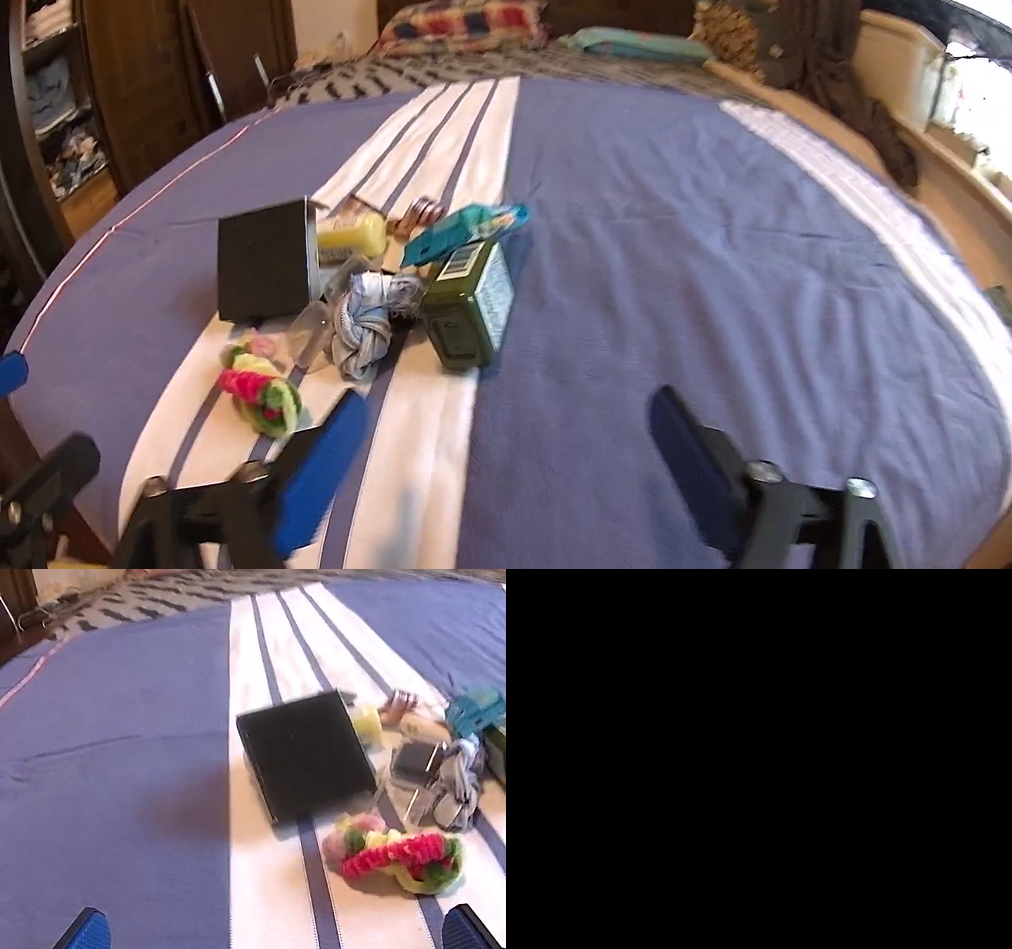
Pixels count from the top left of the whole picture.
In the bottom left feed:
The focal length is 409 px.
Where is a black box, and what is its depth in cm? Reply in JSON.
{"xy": [305, 753], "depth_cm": 24.7}
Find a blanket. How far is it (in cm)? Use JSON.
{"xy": [120, 780], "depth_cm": 31.7}
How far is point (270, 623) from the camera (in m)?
0.61
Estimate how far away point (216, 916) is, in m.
0.21
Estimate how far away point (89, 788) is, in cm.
31.4
